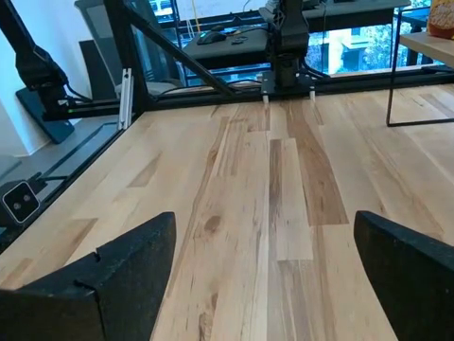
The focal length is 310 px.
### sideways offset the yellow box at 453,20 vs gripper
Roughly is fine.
10 in to the right.

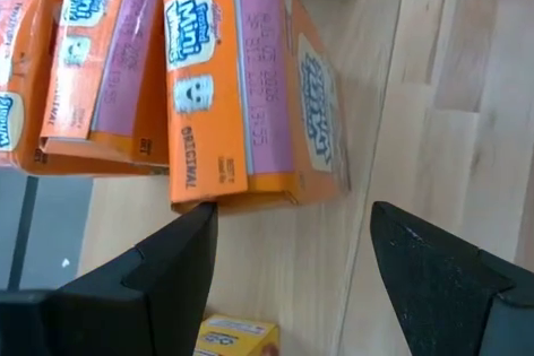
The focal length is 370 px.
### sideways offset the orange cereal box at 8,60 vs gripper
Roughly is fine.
4 in to the left.

